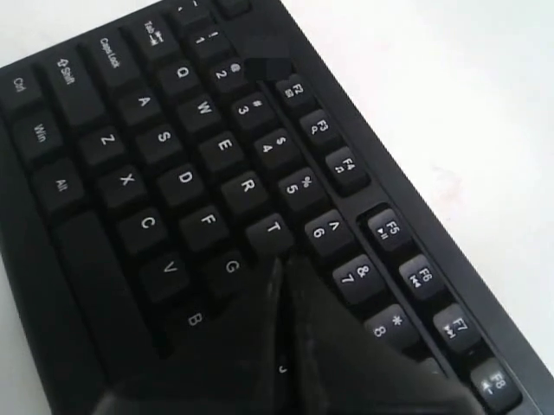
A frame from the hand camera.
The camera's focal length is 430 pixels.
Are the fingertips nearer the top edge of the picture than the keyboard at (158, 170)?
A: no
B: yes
A
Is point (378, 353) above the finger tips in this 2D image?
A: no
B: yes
A
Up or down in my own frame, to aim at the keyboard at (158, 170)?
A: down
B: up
B
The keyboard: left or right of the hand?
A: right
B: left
B
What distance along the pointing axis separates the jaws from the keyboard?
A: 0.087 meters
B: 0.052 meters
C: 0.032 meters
B
